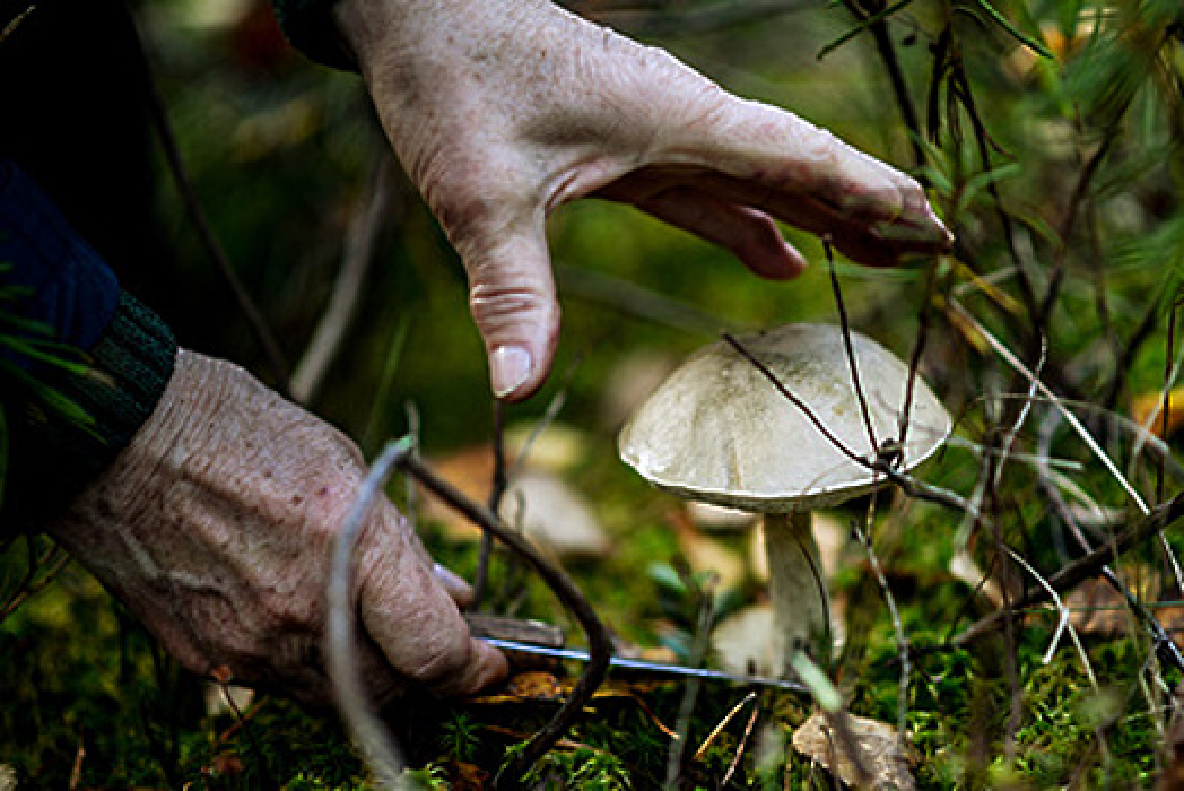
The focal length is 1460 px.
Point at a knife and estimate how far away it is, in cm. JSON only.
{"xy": [556, 649], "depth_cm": 43.3}
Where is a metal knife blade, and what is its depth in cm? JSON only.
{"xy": [647, 665], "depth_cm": 42.4}
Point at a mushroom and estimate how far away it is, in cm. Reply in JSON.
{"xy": [782, 446], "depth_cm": 38.4}
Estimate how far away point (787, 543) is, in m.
0.44
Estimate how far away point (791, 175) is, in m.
0.39
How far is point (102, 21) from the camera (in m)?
0.54
